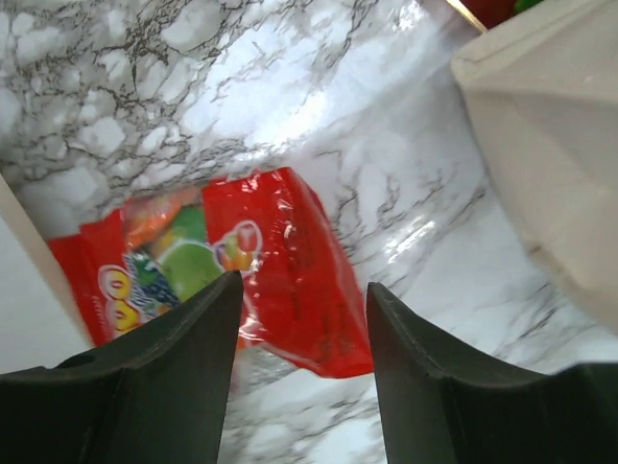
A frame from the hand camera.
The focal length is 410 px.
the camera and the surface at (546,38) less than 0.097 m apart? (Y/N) N.
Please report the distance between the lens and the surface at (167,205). 0.222 m.
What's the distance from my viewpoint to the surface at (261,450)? 0.335 m.
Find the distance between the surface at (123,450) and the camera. 0.067 m.
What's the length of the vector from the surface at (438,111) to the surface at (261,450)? 0.295 m.
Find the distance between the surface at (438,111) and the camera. 0.250 m.
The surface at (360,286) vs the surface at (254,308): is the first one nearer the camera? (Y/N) N.
